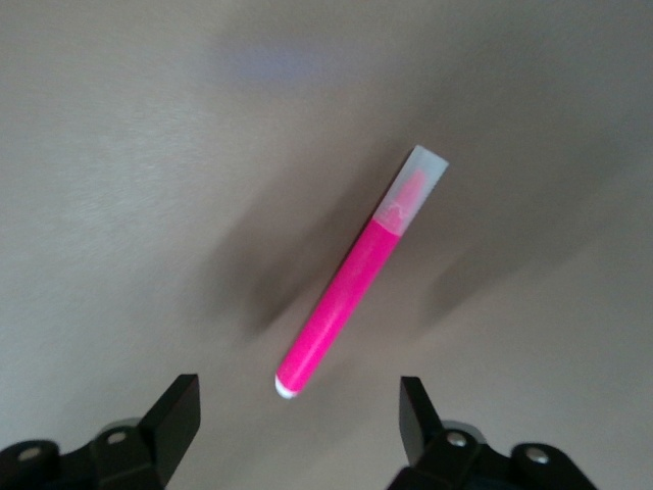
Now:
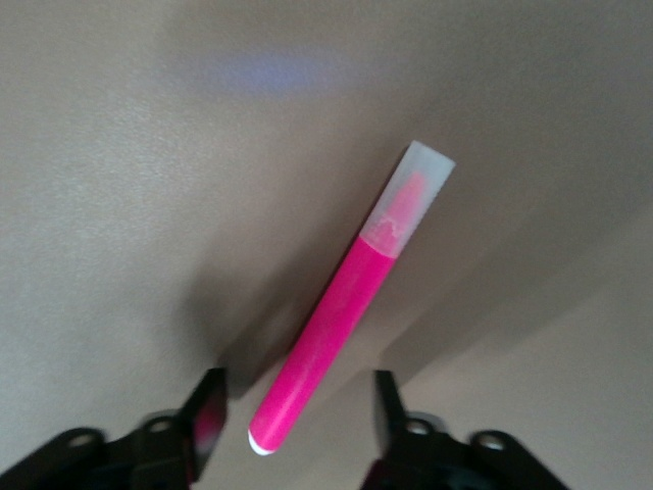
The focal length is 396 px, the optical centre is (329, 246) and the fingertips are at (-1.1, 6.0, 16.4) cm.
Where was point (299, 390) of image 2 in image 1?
[321, 340]
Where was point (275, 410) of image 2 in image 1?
[300, 358]
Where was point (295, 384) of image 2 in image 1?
[318, 336]
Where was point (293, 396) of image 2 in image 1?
[316, 345]
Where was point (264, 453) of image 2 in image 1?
[290, 395]
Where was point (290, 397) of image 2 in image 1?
[313, 346]
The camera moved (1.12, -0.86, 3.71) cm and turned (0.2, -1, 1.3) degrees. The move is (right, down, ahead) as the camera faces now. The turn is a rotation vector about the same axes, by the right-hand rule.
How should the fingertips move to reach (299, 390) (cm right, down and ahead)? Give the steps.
Same point in image 1: (321, 340)
Lens distortion: small
Without the rotation = (321, 340) rotated by (-0.2, 1, -1.3) degrees = (330, 342)
Shift in y = 342 − 390 = -48 px
Pixels from centre = 342 − 246 = 96 px
Depth = (focal length × move down − pixels from centre × move ahead) / shift = (396 × (-0.86) − 96 × 3.71) / (-48) = (-340.56 − 356.16) / (-48) = -696.72 / (-48) = 14.5 cm
Right of the camera = (x − centre x) × depth / focal length = (299 − 329) × 14.5 / 396 = -1.1 cm
Down from the camera = (y − centre y) × depth / focal length = (390 − 246) × 14.5 / 396 = 5.3 cm
From the fingertips = (right, down, depth) − fingertips = (-1.1, 5.3, 14.5) − (-1.1, 6.0, 16.4) = (0.0, -0.7, -1.9) cm
Would closing now pinch that exact spot? yes
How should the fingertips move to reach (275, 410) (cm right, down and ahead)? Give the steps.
Same point in image 1: (300, 358)
Lens distortion: small
Without the rotation = (300, 358) rotated by (-0.2, 1, -1.3) degrees = (309, 360)
Shift in y = 360 − 410 = -50 px
Pixels from centre = 360 − 246 = 114 px
Depth = (focal length × move down − pixels from centre × move ahead) / shift = (396 × (-0.86) − 114 × 3.71) / (-50) = (-340.56 − 422.94) / (-50) = -763.5 / (-50) = 15.3 cm
Right of the camera = (x − centre x) × depth / focal length = (275 − 329) × 15.3 / 396 = -2.1 cm
Down from the camera = (y − centre y) × depth / focal length = (410 − 246) × 15.3 / 396 = 6.3 cm
From the fingertips = (right, down, depth) − fingertips = (-2.1, 6.3, 15.3) − (-1.1, 6.0, 16.4) = (-1.0, 0.3, -1.1) cm
Would closing now pinch that exact spot? yes
